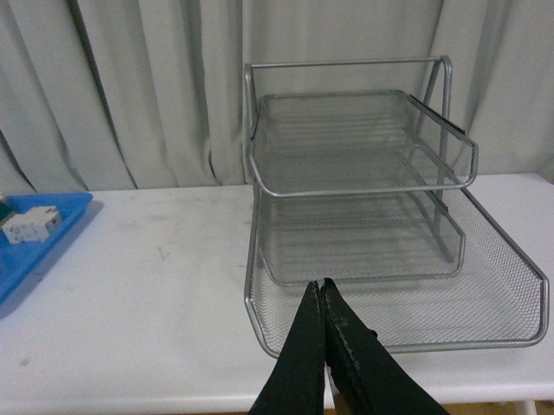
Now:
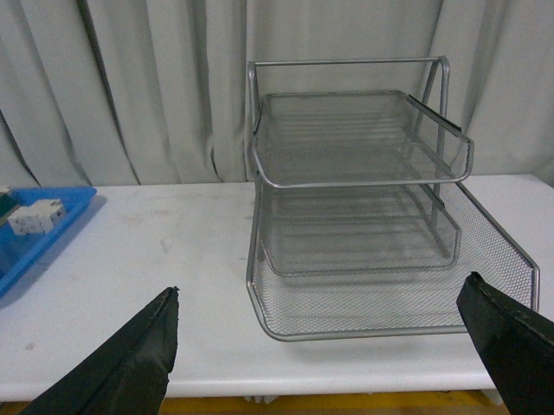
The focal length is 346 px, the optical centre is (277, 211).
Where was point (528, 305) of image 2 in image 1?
[537, 319]
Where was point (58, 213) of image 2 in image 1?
[53, 221]
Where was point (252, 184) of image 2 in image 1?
[250, 187]
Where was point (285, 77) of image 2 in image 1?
[283, 78]
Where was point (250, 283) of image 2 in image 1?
[248, 298]
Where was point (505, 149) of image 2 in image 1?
[508, 148]
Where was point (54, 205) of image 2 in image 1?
[50, 212]
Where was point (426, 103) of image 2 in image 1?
[428, 103]
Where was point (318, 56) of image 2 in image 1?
[316, 57]
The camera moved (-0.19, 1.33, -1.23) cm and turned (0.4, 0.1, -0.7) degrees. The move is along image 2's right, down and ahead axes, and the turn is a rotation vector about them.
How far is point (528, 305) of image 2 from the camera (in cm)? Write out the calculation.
Same point in image 1: (537, 319)
Lens distortion: small
With the camera's turn undone = (537, 319) rotated by (-0.4, -0.1, 0.7) degrees = (535, 325)
Parallax in y = 325 - 305 = 20 px
Pixels from centre = 325 - 211 = 114 px
Depth = (focal length * move down - pixels from centre * move ahead) / parallax = (346 * 1.33 - 114 * (-1.23)) / 20 = (460.18 - (-140.22)) / 20 = 600.4 / 20 = 30.0 cm
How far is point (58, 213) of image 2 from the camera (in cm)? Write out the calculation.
Same point in image 1: (53, 221)
Lens distortion: small
With the camera's turn undone = (53, 221) rotated by (-0.4, -0.1, 0.7) degrees = (52, 221)
Parallax in y = 221 - 213 = 8 px, too small to triangulate
Depth by eye: about 60.6 cm
